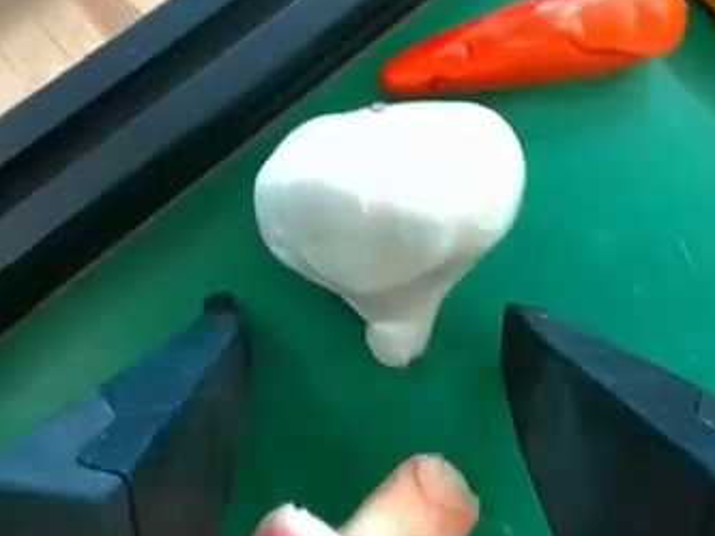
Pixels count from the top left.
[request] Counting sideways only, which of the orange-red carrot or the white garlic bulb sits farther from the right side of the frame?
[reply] the white garlic bulb
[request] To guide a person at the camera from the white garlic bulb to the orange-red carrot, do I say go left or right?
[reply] right
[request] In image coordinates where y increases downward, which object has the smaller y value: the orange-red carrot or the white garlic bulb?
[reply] the orange-red carrot
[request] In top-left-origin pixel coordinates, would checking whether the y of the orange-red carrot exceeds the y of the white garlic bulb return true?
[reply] no
